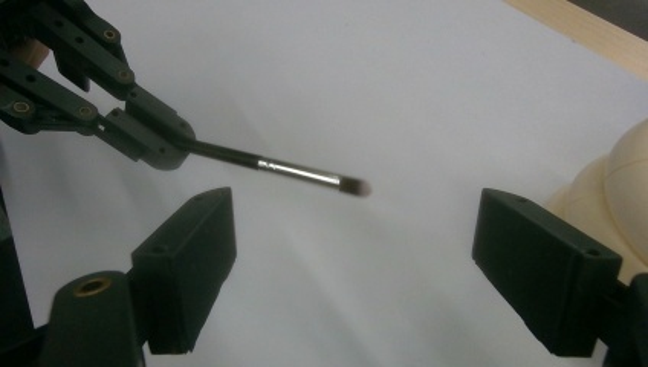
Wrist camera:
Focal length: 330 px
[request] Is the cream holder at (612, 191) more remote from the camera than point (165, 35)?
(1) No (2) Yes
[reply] 1
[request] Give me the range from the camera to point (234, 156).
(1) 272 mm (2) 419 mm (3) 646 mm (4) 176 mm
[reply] 4
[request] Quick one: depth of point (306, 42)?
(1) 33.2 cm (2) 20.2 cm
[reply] 1
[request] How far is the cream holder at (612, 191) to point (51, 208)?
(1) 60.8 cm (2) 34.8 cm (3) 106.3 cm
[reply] 2
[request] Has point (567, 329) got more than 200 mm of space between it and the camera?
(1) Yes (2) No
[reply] 2
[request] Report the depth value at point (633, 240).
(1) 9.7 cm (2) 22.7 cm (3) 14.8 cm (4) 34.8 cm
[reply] 3
